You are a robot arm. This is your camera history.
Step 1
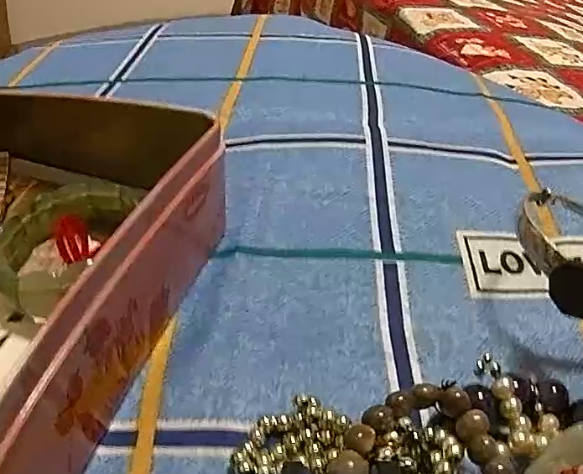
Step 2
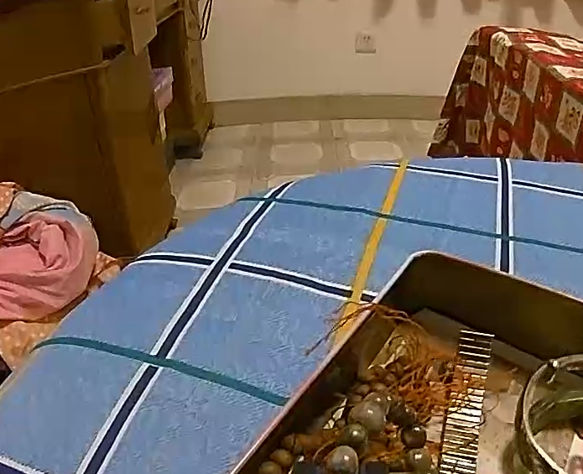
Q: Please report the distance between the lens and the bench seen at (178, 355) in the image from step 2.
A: Roughly 9.2 in.
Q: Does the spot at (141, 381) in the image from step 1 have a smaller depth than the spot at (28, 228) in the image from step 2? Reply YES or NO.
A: YES.
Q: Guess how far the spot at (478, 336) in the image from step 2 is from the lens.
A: Roughly 9.3 in.
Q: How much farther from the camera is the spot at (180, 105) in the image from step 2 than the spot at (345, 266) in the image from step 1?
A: 65.2 in.
